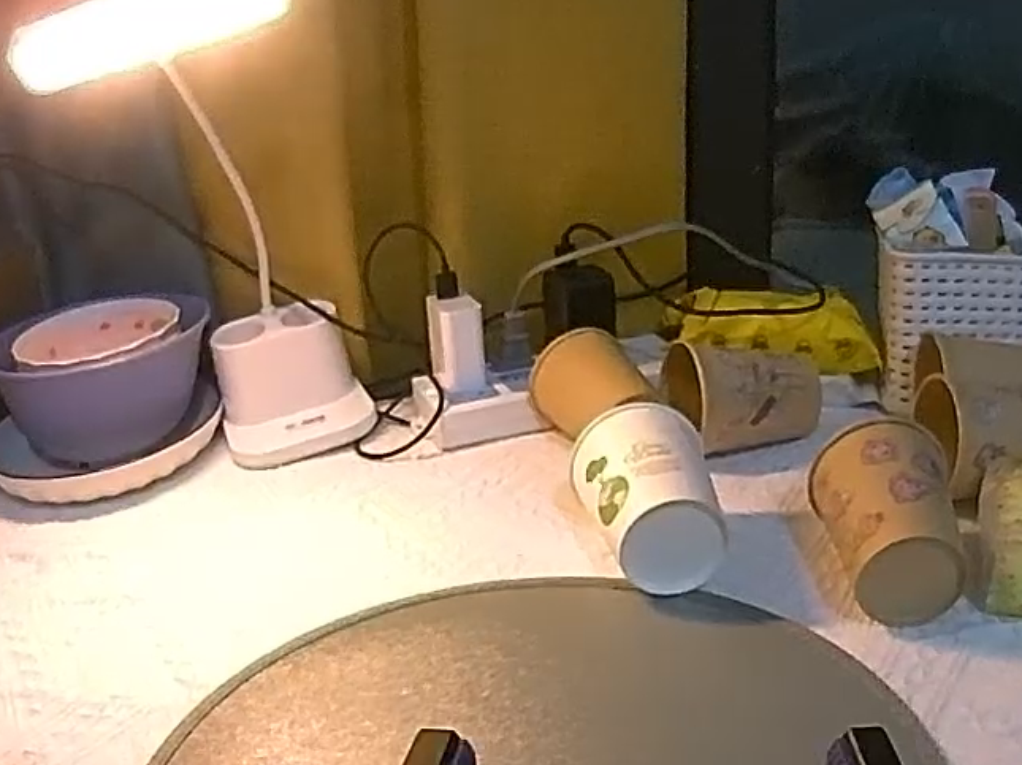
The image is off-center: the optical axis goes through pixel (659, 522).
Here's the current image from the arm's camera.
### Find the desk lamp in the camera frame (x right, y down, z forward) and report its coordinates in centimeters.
(-24.2, -6.6, 63.6)

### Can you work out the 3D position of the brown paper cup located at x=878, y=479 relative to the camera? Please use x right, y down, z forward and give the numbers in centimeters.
(10.6, -0.8, 44.7)

